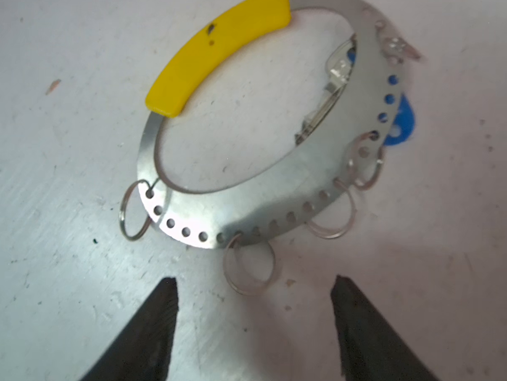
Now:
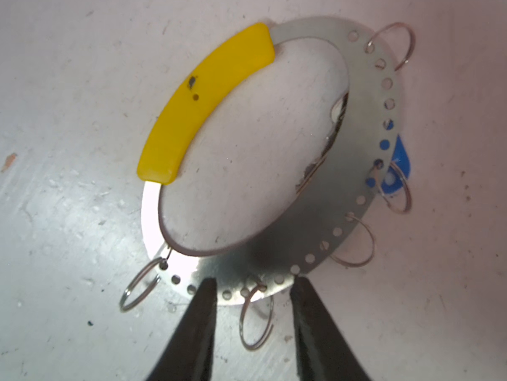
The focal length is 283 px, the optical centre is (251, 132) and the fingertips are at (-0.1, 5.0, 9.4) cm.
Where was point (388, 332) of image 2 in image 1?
[405, 290]
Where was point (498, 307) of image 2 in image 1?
out of view
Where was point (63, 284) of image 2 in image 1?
[77, 199]
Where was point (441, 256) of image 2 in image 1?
[463, 208]
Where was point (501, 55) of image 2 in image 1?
out of view
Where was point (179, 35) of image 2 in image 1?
out of view
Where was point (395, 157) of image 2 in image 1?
[400, 112]
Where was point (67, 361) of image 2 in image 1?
[68, 278]
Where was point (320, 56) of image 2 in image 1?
[329, 29]
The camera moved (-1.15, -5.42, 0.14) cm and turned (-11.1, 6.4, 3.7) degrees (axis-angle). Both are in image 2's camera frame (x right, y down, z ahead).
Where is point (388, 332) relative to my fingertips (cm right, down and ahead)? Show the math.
In image 1: (405, 290)
Lens distortion: small
Without the rotation = (405, 290) rotated by (11.1, -6.4, -3.7) degrees = (363, 211)
Parallax in y = 211 - 332 = -121 px
Pixels from centre = 211 - 132 = 79 px
Depth = (focal length * move down - pixels from centre * move ahead) / parallax = (283 * (-5.42) - 79 * 0.14) / (-121) = (-1533.86 - 11.06) / (-121) = -1544.92 / (-121) = 12.8 cm
Right of the camera: about 6.2 cm
Down from the camera: about 8.6 cm
Offset = (right, down, depth) - fingertips = (6.2, 8.6, 12.8) - (-0.1, 5.0, 9.4) = (6.3, 3.6, 3.4) cm
Between the fingers? no
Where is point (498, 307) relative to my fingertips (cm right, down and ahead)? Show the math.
In image 1: out of view, so can't triangulate
Estimated depth: about 13.4 cm
Right of the camera: about 11.8 cm
Down from the camera: about 7.8 cm
Offset = (right, down, depth) - fingertips = (11.8, 7.8, 13.4) - (-0.1, 5.0, 9.4) = (11.9, 2.8, 4.0) cm
Between the fingers? no
